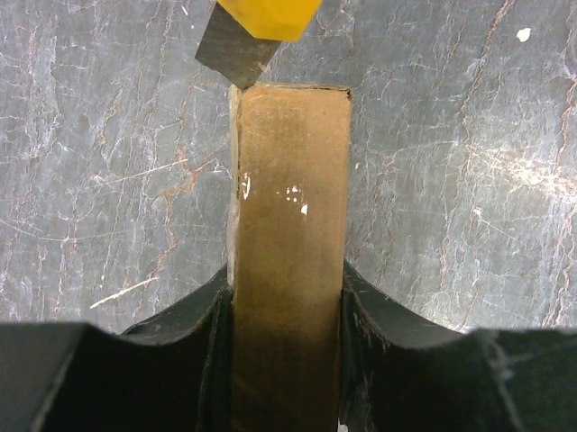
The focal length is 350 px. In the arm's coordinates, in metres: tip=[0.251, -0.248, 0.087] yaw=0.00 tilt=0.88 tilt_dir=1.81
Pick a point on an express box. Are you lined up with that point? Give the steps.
Express box: pixel (290, 225)
Going straight down, the gripper lands at: (324, 244)
Error right in the picture ~ 0.016 m, after correcting for the viewing angle (in raw pixels, the point is left of the landing spot)
Error up in the picture ~ 0.018 m
Picture right, in the arm's axes = (cos(yaw), sin(yaw)) = (cos(0.00), sin(0.00)) = (1.000, 0.000)
Picture up, in the arm's axes = (-sin(yaw), cos(yaw)) = (0.000, 1.000)
Move = error right * picture right + error up * picture up = 0.016 * (1.000, 0.000) + 0.018 * (0.000, 1.000) = (0.016, 0.018) m
Goal = tip + move = (0.251, -0.248) + (0.016, 0.018) = (0.267, -0.230) m
Length of the move = sqrt(0.016**2 + 0.018**2) = 0.024 m
Lined up (within 0.02 m)? 0.024 >= 0.02, so no
